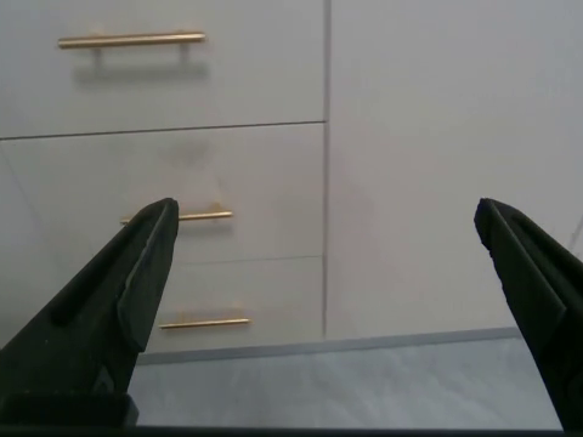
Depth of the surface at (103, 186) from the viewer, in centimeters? Around 51.3 centimeters
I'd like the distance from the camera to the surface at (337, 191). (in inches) Around 21.0 inches
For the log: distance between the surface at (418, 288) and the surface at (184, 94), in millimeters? Around 476 millimeters
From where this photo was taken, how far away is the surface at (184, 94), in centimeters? Around 44.5 centimeters
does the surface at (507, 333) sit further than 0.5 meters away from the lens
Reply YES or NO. YES
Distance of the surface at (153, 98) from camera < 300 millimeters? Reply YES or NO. NO
